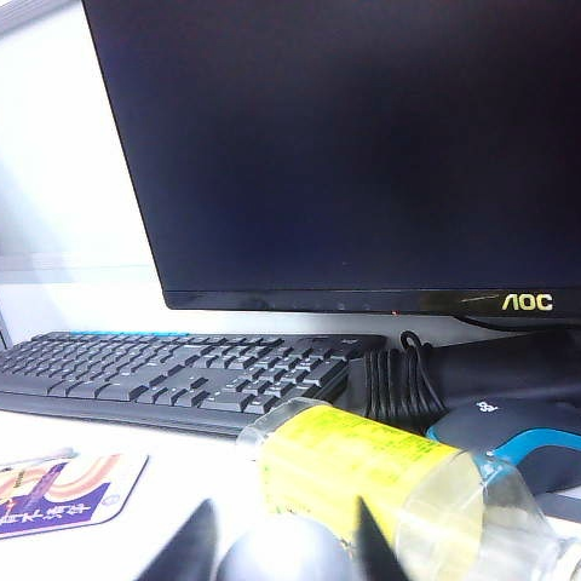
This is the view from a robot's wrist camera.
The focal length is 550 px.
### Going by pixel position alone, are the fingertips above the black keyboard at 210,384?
no

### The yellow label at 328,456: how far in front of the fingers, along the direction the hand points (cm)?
roughly 10.1cm

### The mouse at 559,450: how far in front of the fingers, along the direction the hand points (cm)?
roughly 11.9cm

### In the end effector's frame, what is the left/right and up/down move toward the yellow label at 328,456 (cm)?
right 0.2cm, down 10.3cm

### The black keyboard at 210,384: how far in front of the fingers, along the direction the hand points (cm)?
roughly 24.7cm

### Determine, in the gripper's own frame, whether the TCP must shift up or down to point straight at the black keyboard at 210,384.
down

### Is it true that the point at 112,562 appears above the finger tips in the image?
no

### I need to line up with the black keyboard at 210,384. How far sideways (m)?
left 0.092m

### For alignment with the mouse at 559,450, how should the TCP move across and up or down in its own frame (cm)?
right 10.8cm, down 11.6cm

